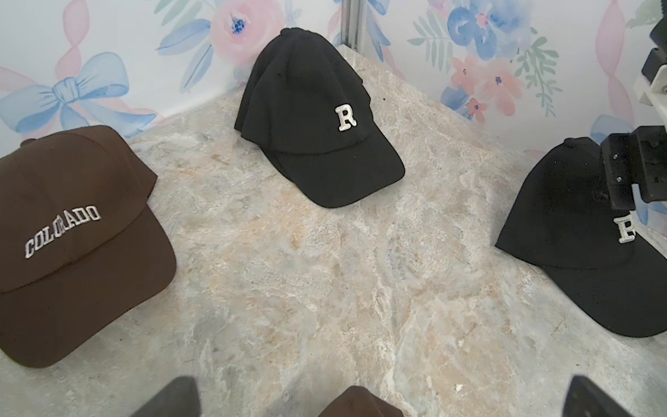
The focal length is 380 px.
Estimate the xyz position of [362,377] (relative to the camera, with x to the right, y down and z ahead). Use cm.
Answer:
(3.1, 15.4, 39.2)

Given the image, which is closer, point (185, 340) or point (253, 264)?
point (185, 340)

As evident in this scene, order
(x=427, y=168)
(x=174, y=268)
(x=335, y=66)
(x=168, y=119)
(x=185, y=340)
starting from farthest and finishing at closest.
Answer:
(x=168, y=119) > (x=427, y=168) > (x=335, y=66) > (x=174, y=268) > (x=185, y=340)

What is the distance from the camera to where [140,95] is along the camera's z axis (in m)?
0.588

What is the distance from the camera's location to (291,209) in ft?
1.678

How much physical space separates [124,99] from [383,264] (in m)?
0.427

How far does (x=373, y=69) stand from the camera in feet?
2.376

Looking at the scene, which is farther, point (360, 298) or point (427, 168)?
point (427, 168)

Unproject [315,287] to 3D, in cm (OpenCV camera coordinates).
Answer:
(-1.7, 8.2, 44.8)

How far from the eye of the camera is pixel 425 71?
0.745 meters

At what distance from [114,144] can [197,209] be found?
0.113 m

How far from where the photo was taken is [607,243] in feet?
1.459

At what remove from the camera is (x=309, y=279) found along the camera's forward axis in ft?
1.486

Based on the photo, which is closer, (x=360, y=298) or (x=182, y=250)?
(x=360, y=298)

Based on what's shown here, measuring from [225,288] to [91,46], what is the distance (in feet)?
1.106

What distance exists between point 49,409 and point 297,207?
28.7 cm

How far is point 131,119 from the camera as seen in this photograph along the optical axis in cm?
60.1

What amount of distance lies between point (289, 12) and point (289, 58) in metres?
0.218

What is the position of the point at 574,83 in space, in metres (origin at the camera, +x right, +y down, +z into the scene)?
(0.377, -0.182, 0.541)

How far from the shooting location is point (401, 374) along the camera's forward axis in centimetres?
39.3

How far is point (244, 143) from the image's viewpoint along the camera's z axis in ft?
1.910

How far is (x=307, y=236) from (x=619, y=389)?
0.377 metres

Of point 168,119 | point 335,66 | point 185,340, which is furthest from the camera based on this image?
point 168,119
